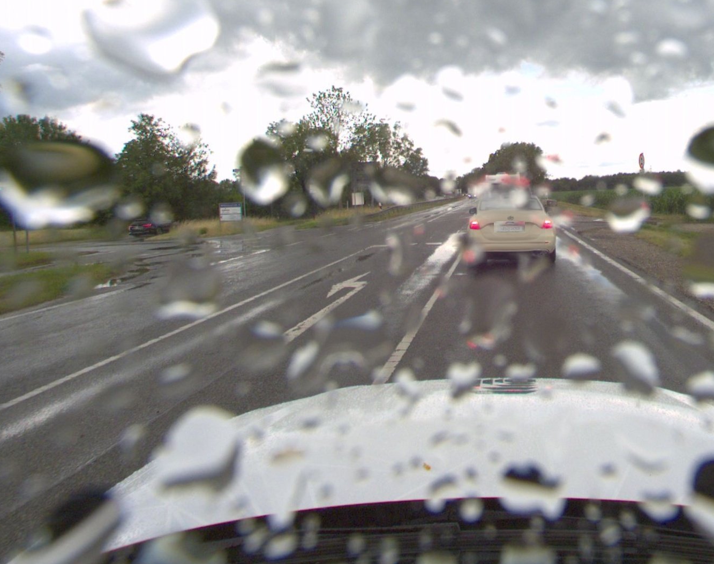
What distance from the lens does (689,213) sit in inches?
1062

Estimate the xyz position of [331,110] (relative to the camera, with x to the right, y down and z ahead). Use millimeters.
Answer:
(-2295, -16163, 49982)

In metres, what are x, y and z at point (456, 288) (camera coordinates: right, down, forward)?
(1.93, 0.16, 9.86)

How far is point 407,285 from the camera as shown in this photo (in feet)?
27.9

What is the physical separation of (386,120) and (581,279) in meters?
44.8

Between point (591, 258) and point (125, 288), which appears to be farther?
point (125, 288)

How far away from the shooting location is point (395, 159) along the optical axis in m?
65.6

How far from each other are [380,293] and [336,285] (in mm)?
1311

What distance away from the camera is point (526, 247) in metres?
9.46

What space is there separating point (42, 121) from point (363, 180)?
31.9 meters

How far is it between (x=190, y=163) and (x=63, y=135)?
11.6m

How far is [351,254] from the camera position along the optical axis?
45.2 feet

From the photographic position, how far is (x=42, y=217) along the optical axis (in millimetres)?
59154

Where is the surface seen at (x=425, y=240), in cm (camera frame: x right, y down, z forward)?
(221, -124, 1644)

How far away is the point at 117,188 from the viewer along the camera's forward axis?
2019 inches

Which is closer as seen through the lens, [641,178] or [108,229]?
[641,178]

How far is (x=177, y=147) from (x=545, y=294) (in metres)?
54.6

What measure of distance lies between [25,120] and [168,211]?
17.1 meters

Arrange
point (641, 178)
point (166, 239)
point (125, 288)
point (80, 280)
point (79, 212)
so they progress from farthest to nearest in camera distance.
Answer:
point (79, 212)
point (166, 239)
point (641, 178)
point (80, 280)
point (125, 288)

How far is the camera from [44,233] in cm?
4883

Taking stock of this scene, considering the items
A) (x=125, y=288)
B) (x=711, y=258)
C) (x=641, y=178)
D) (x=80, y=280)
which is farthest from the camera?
(x=641, y=178)

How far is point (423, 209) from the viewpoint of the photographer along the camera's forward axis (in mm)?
54079

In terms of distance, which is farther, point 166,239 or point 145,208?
point 145,208
